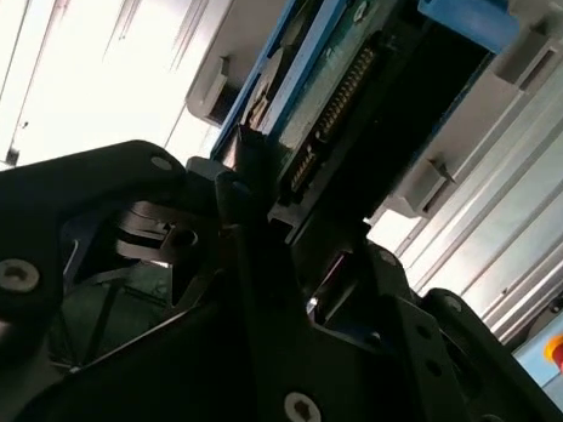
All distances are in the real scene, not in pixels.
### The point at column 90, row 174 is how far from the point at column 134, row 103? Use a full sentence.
Measured in 3D, the distance from the point at column 134, row 103 to the point at column 90, row 174 is 10.6 in.

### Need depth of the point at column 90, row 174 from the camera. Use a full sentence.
The point at column 90, row 174 sits 3.6 in from the camera.

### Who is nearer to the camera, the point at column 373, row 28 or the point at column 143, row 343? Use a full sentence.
The point at column 373, row 28 and the point at column 143, row 343 differ in depth, and the closer of them is the point at column 143, row 343.

